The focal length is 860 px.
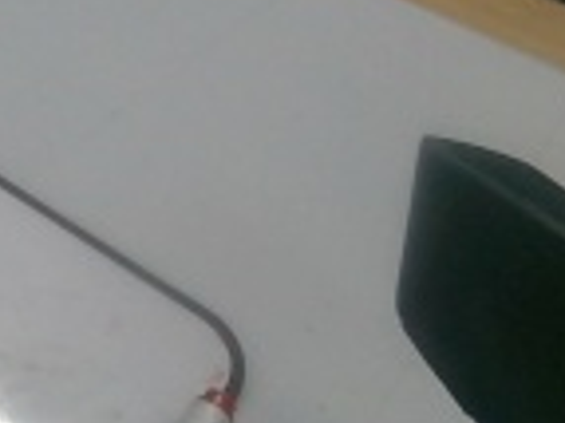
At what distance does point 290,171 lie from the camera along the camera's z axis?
0.287 metres

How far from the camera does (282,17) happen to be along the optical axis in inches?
13.88

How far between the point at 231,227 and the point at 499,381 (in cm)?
17.4

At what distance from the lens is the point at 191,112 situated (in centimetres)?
29.7

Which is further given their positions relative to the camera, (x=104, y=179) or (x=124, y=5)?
(x=124, y=5)

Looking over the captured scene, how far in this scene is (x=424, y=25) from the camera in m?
0.374

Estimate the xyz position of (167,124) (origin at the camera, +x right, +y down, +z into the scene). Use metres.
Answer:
(-0.039, -0.029, 0.289)

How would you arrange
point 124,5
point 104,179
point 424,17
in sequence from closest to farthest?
point 104,179, point 124,5, point 424,17

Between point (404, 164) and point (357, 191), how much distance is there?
0.026 m

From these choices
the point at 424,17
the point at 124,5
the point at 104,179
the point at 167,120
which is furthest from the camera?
the point at 424,17

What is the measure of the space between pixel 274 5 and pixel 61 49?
0.096 meters

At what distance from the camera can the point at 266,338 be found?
236 mm

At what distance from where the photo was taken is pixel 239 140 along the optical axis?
0.956ft

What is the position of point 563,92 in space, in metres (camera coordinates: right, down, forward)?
(0.105, -0.046, 0.359)

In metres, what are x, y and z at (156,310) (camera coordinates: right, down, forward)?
(-0.034, 0.026, 0.229)

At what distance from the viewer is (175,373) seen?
0.216 metres

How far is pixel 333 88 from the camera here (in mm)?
327

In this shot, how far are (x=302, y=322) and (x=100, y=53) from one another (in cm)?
13.0

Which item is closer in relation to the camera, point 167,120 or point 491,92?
point 167,120

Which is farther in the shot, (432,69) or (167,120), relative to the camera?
(432,69)

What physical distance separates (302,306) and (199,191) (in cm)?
5.0

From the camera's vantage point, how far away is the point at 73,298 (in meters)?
0.224

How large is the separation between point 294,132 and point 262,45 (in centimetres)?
5.1
